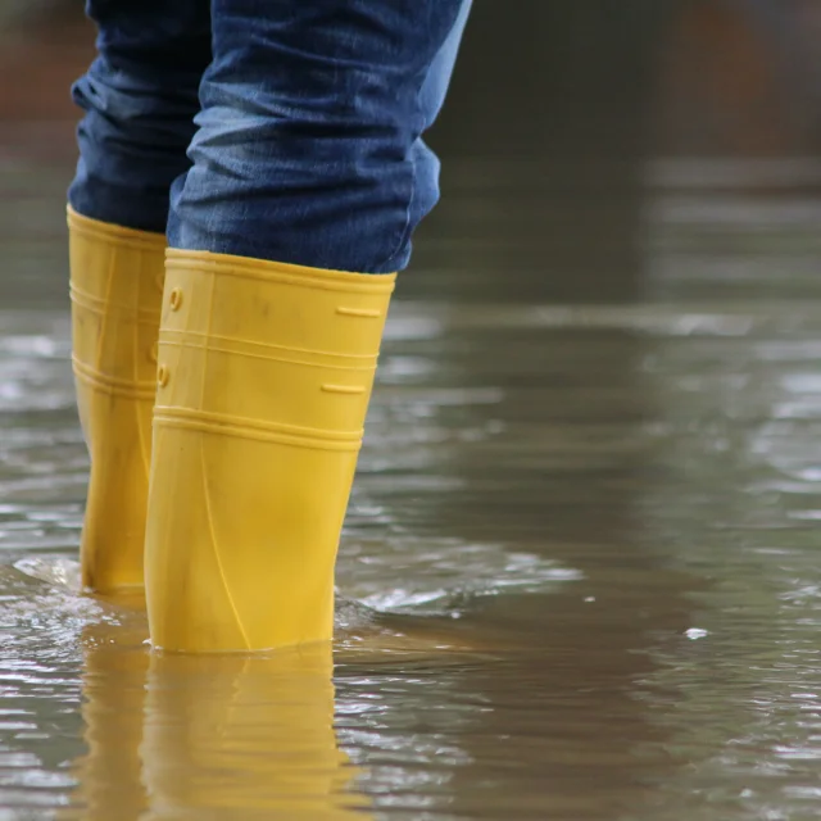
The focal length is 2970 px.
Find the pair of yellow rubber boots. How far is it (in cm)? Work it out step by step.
Location: (218, 432)
Edges: (199, 252), (241, 648)
Apparent size = sqrt((241 - 199)^2 + (648 - 252)^2) = 398 px
Physical size: about 27.0 cm
Depth = focal length * physical size / apparent size = 2970 * 27.0 / 398 = 201.5 cm
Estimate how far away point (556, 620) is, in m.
2.224
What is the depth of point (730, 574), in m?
2.380
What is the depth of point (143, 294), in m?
2.286
